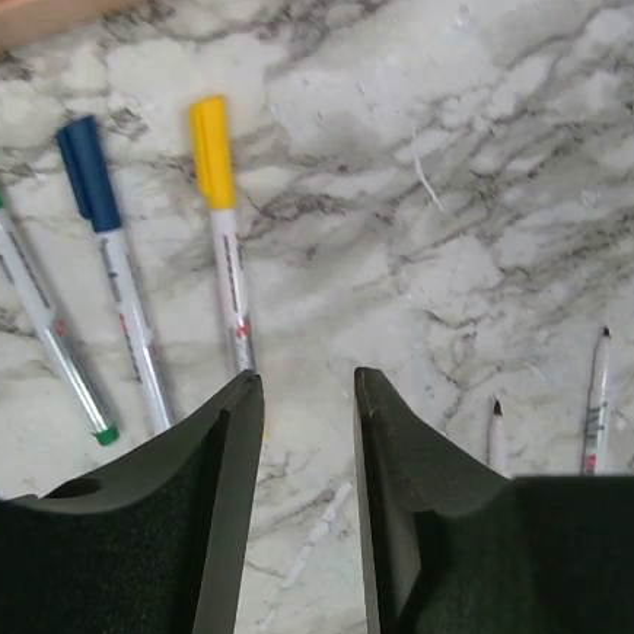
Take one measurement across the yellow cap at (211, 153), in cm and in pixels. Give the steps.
Physical span ~ 4.0 cm
Opposite edges: (206, 99), (218, 209)
Span in pixels = sqrt((218 - 206)**2 + (209 - 99)**2) = 111 px
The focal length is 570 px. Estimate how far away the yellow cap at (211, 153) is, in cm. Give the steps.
Distance = focal length * physical span / span in pixels = 570 * 4.0 / 111 = 20.5 cm
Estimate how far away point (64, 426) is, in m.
0.23
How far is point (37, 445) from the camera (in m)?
0.23
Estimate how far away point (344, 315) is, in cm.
24.9
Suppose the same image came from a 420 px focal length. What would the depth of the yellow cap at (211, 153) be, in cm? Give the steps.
Distance = focal length * physical span / span in pixels = 420 * 4.0 / 111 = 15.1 cm
